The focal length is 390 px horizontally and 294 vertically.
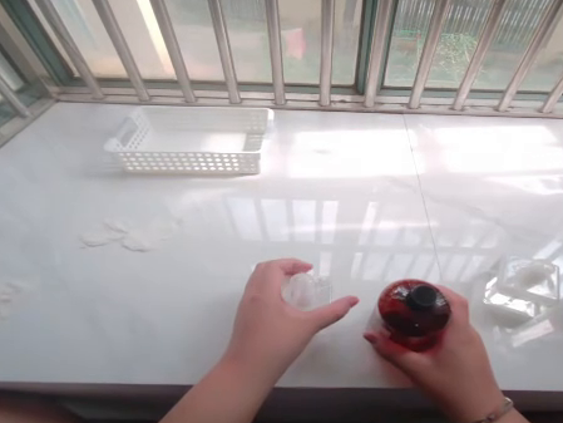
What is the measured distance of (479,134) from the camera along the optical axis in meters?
0.74

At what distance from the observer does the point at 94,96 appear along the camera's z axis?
2.898 feet

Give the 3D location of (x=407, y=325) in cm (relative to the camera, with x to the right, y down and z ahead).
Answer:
(12.7, 14.7, 38.7)

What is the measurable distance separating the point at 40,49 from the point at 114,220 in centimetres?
57.0

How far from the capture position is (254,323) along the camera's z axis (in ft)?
1.33

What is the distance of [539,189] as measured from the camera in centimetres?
61.7

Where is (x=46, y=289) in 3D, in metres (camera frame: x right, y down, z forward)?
(-0.291, 0.126, 0.560)

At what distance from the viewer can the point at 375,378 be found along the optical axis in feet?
1.49

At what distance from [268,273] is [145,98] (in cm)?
66.7

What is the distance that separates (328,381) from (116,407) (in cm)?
35.3

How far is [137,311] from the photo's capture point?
1.762ft

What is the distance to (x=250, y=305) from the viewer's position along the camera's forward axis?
0.42 m

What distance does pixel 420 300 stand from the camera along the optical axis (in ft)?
1.15

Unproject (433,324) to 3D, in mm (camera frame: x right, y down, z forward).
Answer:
(152, 145, 381)

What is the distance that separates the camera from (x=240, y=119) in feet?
2.55
